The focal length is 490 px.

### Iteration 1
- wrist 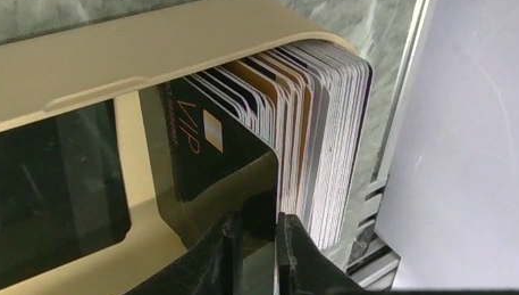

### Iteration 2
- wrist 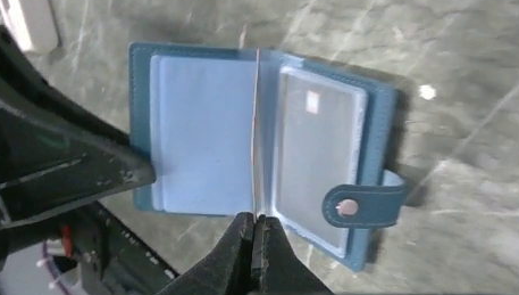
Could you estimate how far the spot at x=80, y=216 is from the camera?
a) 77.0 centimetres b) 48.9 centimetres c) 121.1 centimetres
b) 48.9 centimetres
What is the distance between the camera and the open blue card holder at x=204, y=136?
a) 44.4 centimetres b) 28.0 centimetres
b) 28.0 centimetres
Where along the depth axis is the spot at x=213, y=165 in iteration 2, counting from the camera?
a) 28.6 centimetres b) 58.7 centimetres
a) 28.6 centimetres
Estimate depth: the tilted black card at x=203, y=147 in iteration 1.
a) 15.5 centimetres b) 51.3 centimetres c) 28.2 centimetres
a) 15.5 centimetres
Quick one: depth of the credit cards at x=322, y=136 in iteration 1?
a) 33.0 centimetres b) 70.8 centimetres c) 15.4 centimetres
c) 15.4 centimetres
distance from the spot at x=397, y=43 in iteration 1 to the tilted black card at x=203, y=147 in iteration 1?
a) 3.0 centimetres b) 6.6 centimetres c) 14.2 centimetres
c) 14.2 centimetres
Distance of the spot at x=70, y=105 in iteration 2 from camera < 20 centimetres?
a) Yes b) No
b) No
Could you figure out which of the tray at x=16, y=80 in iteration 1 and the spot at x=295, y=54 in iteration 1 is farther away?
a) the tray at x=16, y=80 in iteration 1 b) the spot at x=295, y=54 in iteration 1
b) the spot at x=295, y=54 in iteration 1
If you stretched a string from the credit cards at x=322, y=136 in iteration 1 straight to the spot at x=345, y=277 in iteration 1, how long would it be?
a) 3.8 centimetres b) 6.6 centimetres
b) 6.6 centimetres
